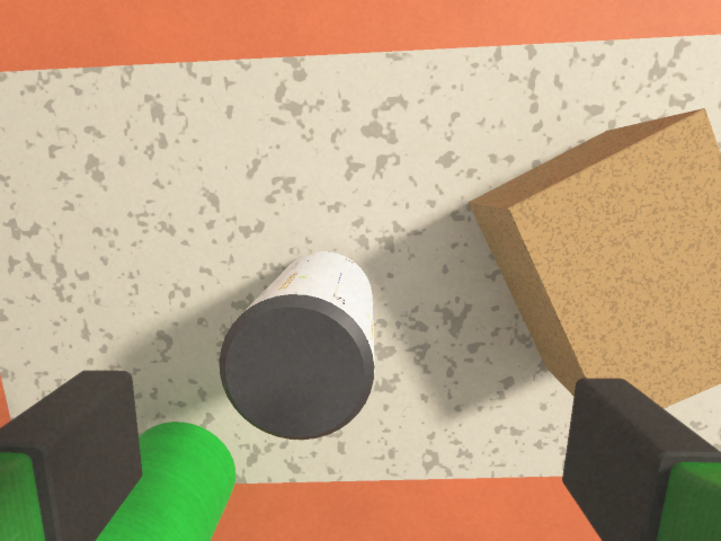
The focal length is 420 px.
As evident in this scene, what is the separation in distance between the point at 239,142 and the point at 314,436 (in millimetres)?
190

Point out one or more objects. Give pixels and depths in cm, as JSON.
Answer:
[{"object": "can", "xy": [303, 349], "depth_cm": 17.0}, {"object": "mug", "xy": [176, 487], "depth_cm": 25.8}, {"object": "box", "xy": [619, 256], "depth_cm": 20.1}]

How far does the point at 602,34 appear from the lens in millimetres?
256

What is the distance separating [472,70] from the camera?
0.26m

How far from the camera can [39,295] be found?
0.971ft

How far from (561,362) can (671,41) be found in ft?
0.68

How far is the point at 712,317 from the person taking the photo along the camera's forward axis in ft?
0.68

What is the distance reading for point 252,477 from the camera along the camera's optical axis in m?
0.32

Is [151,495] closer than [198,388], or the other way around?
[151,495]

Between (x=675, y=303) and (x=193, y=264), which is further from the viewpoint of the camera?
(x=193, y=264)

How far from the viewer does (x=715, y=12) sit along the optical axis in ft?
0.83

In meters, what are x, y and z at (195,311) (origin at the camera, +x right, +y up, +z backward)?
(-0.117, -0.029, -0.296)

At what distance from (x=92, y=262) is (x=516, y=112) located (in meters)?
0.30

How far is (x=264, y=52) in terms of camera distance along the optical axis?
10.30 inches

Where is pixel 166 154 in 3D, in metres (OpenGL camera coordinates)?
(-0.128, 0.076, -0.275)

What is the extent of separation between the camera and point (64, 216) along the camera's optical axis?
0.28m

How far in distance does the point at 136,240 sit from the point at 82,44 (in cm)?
12.6

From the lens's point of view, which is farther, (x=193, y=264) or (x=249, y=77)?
(x=193, y=264)
